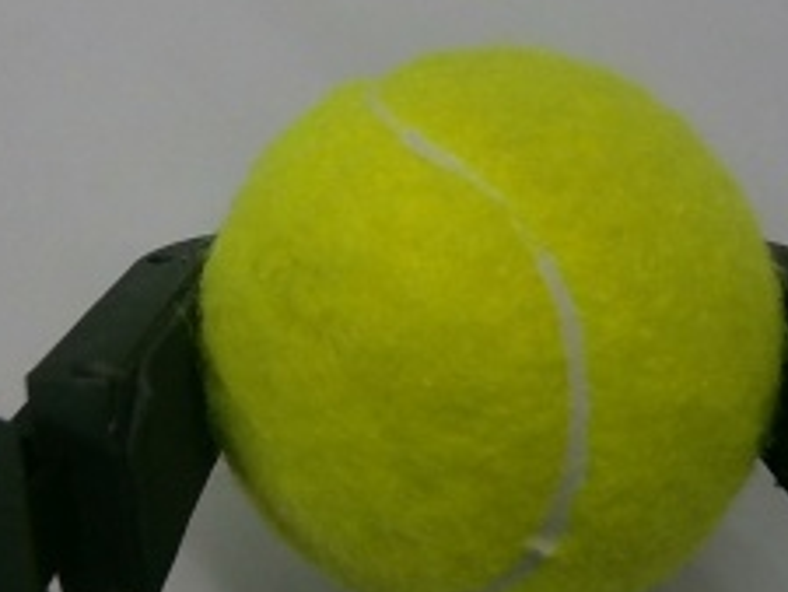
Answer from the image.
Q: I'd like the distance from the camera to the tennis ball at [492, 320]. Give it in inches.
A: Approximately 2.6 inches.
